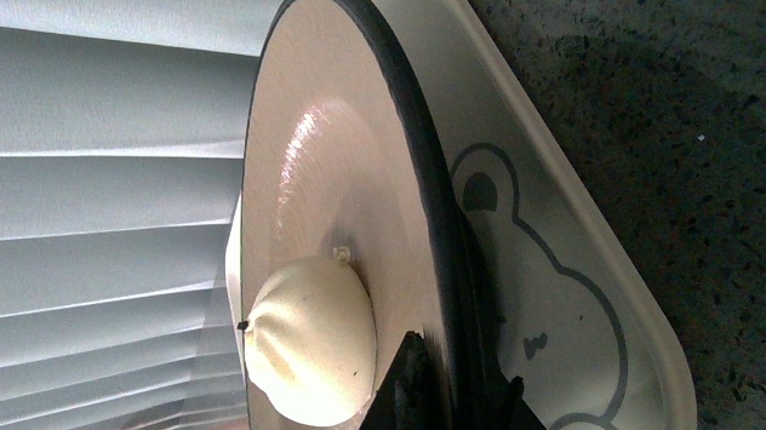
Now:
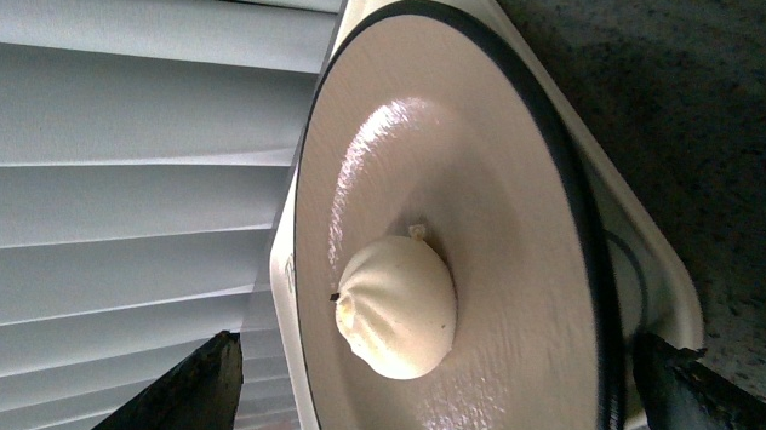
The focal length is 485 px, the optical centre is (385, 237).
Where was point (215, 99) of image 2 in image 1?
[157, 85]
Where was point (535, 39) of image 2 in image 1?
[499, 28]
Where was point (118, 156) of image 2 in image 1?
[45, 147]
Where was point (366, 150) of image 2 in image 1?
[303, 152]
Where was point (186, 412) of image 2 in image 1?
on the gripper
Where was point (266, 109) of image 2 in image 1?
[216, 96]
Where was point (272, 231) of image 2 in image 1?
[228, 229]
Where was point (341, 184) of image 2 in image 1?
[283, 187]
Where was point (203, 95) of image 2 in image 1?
[143, 79]
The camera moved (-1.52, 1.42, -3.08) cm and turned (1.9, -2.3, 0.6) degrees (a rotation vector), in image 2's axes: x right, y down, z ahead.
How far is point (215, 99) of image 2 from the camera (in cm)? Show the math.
Same point in image 1: (157, 85)
Lens distortion: small
Corrected for the turn = (157, 85) rotated by (-1.9, 2.3, -0.6) degrees = (181, 107)
Disparity in x = 181 − 215 = -34 px
Pixels from centre = 181 − 385 = -204 px
Depth = (focal length × move right − pixels from centre × move ahead) / disparity = (485 × (-1.52) − (-204) × (-3.08)) / (-34) = (-737.2 − 628.32) / (-34) = -1365.52 / (-34) = 40.2 cm
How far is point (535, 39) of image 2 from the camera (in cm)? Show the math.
Same point in image 1: (499, 28)
Lens distortion: small
Corrected for the turn = (499, 28) rotated by (-1.9, 2.3, -0.6) degrees = (516, 44)
Disparity in x = 516 − 535 = -19 px
Pixels from centre = 516 − 385 = 131 px
Depth = (focal length × move right − pixels from centre × move ahead) / disparity = (485 × (-1.52) − 131 × (-3.08)) / (-19) = (-737.2 − (-403.48)) / (-19) = -333.72 / (-19) = 17.6 cm
